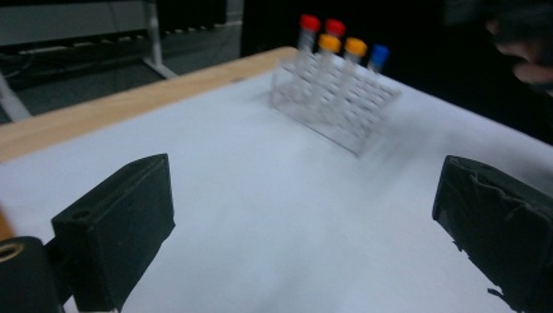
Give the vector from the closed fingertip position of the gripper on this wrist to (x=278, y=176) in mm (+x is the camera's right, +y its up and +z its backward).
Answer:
(-7, -15, -204)

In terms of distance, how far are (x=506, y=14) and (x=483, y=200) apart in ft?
1.08

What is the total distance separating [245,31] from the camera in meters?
1.50

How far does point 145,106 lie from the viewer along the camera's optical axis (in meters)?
0.41

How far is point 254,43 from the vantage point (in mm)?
1552

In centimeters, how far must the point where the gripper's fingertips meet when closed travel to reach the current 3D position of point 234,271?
14.7

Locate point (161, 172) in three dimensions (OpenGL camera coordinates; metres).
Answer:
(-0.033, -0.005, -0.081)

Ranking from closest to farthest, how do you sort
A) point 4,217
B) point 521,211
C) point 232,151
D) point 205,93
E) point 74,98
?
point 521,211 → point 4,217 → point 232,151 → point 205,93 → point 74,98

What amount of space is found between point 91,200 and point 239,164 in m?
0.26

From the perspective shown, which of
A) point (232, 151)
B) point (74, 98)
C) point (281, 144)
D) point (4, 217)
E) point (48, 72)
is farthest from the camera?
point (48, 72)

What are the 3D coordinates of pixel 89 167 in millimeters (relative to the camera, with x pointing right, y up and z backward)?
(-189, -11, -284)

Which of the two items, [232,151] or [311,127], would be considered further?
[311,127]

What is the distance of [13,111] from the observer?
48.07 inches

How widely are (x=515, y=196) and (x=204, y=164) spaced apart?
11.11 inches

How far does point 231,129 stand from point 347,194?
0.17 m

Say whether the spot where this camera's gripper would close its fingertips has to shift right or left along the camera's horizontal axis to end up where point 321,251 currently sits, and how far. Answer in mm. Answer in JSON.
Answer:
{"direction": "right", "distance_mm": 31}

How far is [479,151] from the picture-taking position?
0.42 meters

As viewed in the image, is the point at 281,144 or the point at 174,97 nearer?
the point at 281,144

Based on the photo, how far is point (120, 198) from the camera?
0.07 meters

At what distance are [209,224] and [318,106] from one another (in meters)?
0.21

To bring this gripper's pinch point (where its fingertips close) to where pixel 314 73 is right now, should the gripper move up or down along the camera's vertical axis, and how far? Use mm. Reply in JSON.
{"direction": "up", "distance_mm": 116}

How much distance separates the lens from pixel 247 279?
0.22m

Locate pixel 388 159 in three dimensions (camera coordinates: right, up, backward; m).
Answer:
(0.148, -0.004, -0.374)

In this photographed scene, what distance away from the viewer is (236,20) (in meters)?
2.72

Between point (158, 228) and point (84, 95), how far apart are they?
5.572ft

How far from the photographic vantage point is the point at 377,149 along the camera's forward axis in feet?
1.27

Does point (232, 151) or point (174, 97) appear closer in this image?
point (232, 151)
